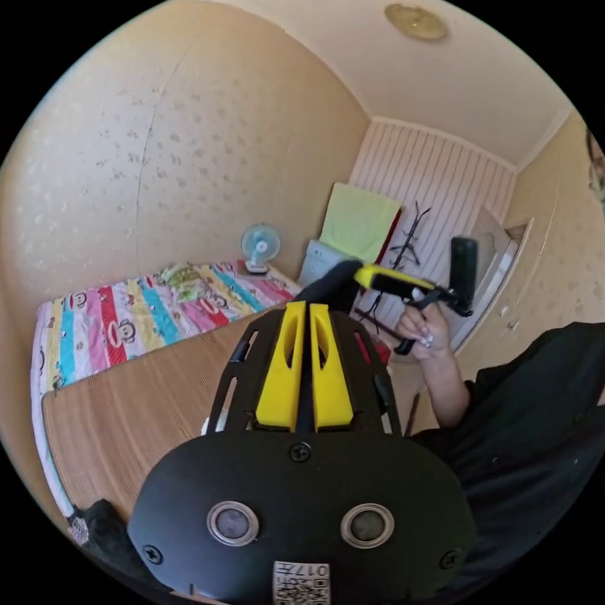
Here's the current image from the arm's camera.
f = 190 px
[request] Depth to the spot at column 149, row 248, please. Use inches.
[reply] I'd say 46.3 in.
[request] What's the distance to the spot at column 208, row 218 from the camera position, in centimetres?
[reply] Somewhere near 146.6 cm.
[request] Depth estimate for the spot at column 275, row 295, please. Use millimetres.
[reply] 1672 mm from the camera.
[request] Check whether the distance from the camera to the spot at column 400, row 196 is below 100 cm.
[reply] no
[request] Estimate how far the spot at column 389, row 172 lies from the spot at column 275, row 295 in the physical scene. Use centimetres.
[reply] roughly 249.3 cm
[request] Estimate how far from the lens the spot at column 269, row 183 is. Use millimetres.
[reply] The depth is 1731 mm.
